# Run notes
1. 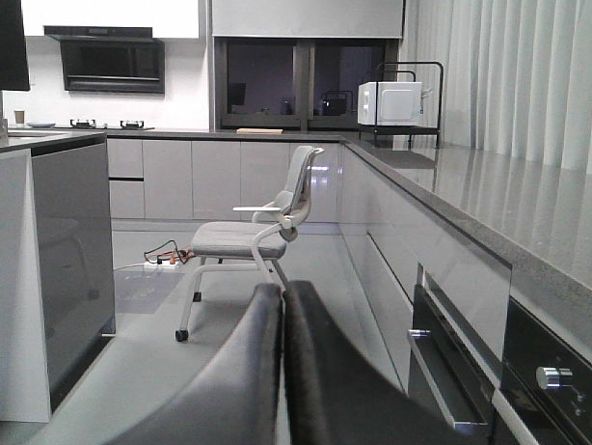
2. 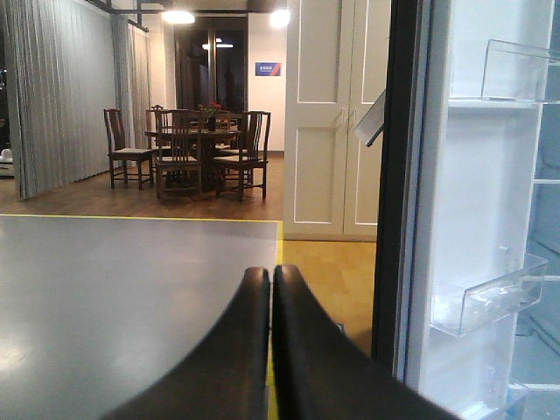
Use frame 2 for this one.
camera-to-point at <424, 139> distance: 0.69 m
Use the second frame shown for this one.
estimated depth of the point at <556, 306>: 1.34 m
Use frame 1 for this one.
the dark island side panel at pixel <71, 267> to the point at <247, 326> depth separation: 1.63 m
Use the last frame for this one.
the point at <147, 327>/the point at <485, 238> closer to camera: the point at <485, 238>
